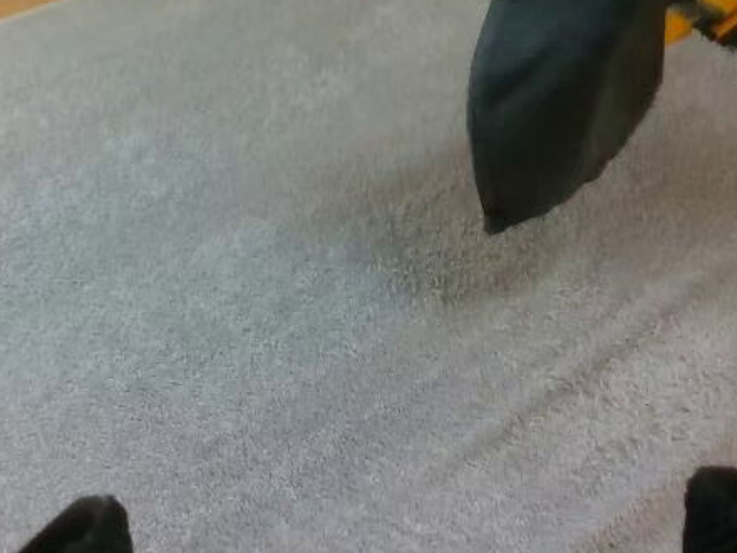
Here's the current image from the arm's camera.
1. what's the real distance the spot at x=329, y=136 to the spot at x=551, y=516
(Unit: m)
0.211 metres.
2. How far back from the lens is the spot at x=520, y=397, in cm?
38.6 centimetres.
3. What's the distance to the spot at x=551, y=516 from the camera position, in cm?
35.3 centimetres.
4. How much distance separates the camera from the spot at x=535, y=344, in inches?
15.9 inches.
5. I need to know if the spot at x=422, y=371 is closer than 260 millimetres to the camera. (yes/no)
No.
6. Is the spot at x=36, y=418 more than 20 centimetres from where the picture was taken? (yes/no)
Yes.
